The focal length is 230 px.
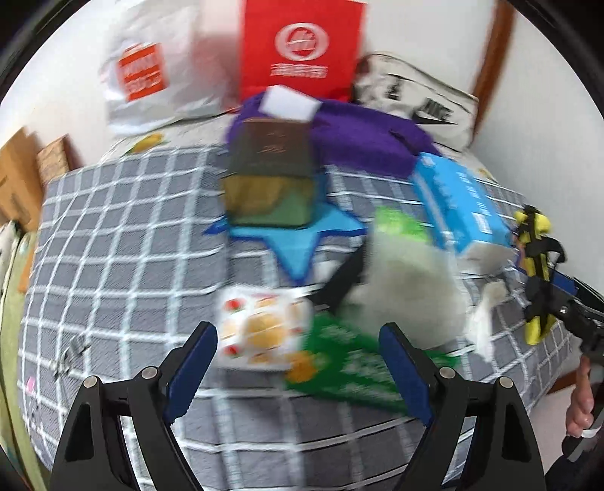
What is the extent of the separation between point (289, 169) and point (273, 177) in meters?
0.01

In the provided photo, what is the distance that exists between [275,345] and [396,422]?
0.11 metres

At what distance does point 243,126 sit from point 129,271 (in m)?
0.19

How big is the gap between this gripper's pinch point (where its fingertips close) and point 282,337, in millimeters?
30

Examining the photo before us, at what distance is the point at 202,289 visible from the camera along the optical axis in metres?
0.17

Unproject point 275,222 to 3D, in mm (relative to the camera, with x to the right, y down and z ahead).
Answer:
(-22, -37, 215)

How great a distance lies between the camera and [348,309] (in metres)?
0.16

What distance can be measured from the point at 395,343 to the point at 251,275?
12.7 centimetres

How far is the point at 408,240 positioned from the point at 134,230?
26.3 cm

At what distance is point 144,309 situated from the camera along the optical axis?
0.15 m

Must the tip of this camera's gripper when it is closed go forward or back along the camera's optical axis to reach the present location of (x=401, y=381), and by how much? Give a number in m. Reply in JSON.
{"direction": "back", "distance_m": 0.051}

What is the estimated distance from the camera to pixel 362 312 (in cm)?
15.7

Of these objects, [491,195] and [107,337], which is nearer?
[107,337]

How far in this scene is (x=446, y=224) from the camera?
218 millimetres

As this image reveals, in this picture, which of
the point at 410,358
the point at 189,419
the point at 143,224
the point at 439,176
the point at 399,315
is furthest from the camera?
the point at 439,176

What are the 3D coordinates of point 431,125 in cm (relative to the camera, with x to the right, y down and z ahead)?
(30.1, -30.9, 39.4)

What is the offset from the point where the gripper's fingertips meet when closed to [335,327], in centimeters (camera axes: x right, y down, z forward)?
(2.5, 0.8, 1.6)

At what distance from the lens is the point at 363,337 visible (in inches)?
5.74

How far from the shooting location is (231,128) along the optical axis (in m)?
0.25

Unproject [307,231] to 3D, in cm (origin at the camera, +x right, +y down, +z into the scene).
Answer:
(0.9, -2.9, 21.9)

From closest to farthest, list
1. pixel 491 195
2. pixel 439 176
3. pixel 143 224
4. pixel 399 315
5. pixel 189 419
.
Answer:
pixel 189 419
pixel 399 315
pixel 143 224
pixel 439 176
pixel 491 195

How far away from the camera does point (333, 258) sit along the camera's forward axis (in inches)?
7.98

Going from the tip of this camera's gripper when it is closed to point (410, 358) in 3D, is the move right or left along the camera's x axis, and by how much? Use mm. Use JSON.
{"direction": "right", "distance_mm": 45}

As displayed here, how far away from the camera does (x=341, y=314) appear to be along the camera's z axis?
154 millimetres

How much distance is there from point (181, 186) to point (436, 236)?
0.30 m

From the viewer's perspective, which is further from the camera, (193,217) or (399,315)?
(193,217)

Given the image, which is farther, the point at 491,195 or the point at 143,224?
the point at 491,195
